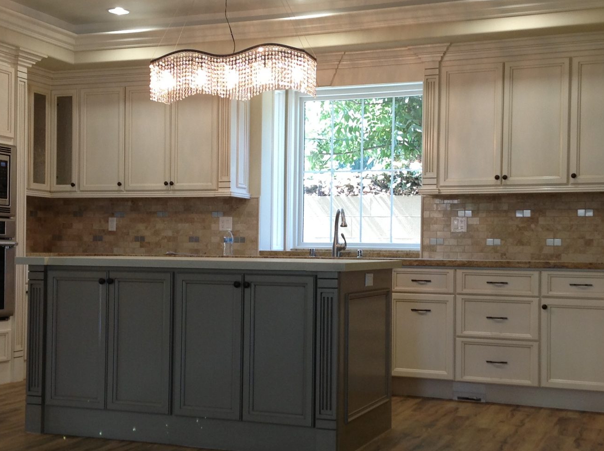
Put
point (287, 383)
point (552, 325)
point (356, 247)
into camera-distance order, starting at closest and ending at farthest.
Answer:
point (287, 383) → point (552, 325) → point (356, 247)

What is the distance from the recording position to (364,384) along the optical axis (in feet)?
13.0

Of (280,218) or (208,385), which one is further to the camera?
(280,218)

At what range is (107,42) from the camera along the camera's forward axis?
6.54 m

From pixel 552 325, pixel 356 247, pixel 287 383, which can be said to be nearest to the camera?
pixel 287 383

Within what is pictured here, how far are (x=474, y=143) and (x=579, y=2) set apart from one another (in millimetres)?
1126

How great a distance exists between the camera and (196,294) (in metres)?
3.94

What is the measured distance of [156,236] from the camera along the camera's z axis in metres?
6.95

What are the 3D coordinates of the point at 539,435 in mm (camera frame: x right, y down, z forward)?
(1262, 1115, 4351)

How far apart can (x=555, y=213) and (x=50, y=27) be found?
397 centimetres

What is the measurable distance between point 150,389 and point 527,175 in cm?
301

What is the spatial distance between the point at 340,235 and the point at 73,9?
8.58 feet

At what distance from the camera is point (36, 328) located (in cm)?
421

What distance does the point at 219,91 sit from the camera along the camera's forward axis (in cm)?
492

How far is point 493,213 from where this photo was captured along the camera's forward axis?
234 inches

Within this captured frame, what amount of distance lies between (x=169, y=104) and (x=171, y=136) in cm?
38

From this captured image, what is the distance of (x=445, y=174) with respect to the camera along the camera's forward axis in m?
5.82

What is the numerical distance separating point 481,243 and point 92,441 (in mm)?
3142

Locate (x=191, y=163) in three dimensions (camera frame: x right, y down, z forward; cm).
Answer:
(-88, -49, 655)

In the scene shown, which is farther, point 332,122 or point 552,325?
point 332,122

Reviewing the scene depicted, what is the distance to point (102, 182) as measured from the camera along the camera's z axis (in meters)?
6.82

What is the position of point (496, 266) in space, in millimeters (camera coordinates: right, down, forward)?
(1240, 266, 5259)

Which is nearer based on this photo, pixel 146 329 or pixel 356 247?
pixel 146 329
